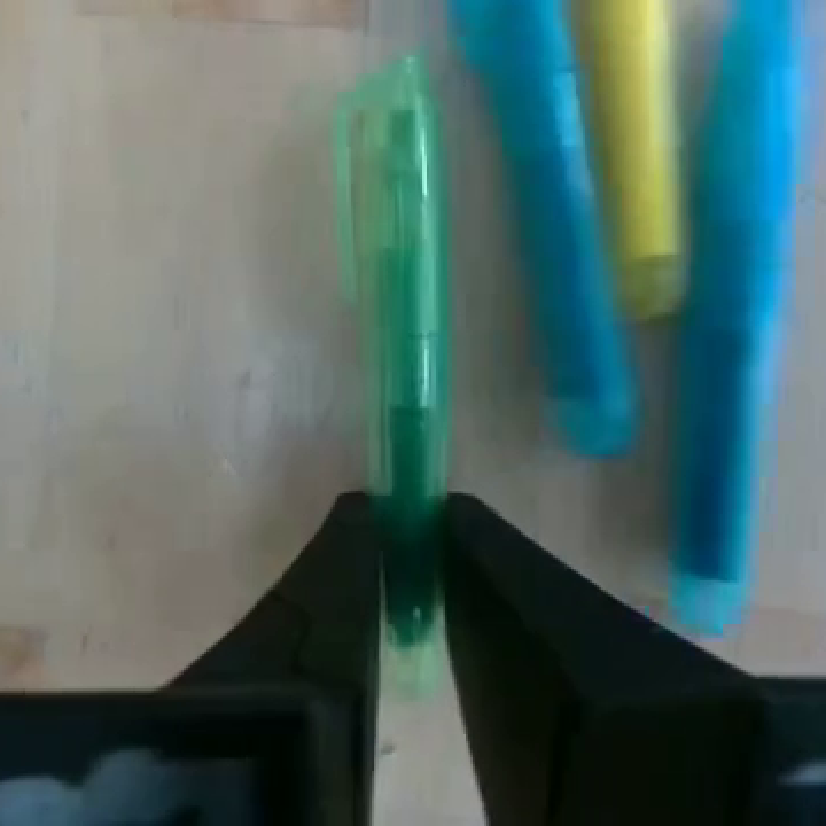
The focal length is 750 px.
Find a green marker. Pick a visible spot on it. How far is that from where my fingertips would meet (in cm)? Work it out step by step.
Where the fingertips would meet: at (424, 534), depth ≈ 10.9 cm
Green marker: at (388, 157), depth ≈ 9.6 cm
Forward = object depth − fingertip depth = 9.6 − 10.9 = -1.3 cm
Right of the fingertips ≈ -0.6 cm
Down from the fingertips ≈ -5.1 cm
Total distance = √(forward² + right² + down²) = √((-1.3)² + (-0.6)² + (-5.1)²) = 5.3 cm
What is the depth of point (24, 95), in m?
0.104
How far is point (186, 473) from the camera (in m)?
0.106
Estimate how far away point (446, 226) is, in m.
0.097
